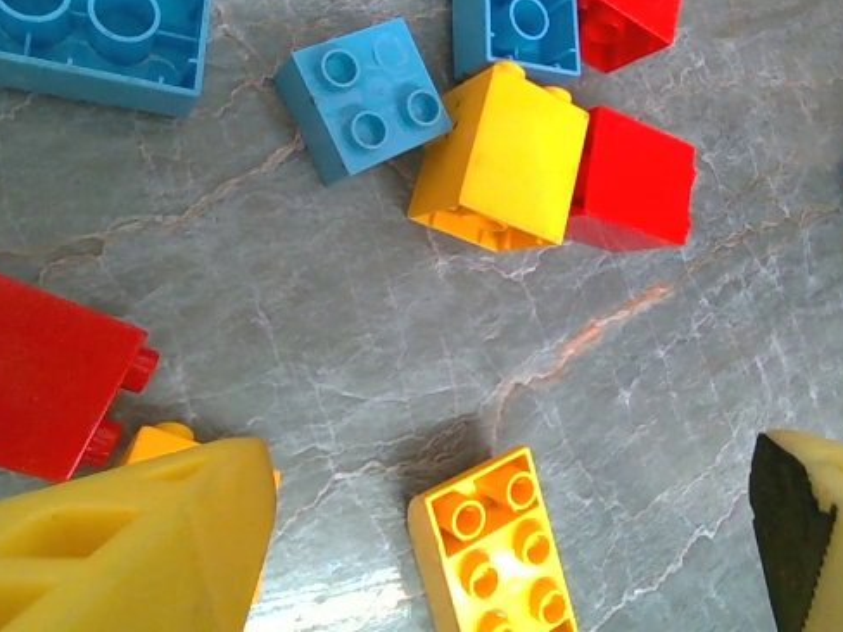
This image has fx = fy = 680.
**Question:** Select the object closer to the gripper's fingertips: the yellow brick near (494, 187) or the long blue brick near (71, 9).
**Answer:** The yellow brick

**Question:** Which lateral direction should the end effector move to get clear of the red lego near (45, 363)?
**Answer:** Right

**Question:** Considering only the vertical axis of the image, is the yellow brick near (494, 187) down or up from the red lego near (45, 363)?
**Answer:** Up

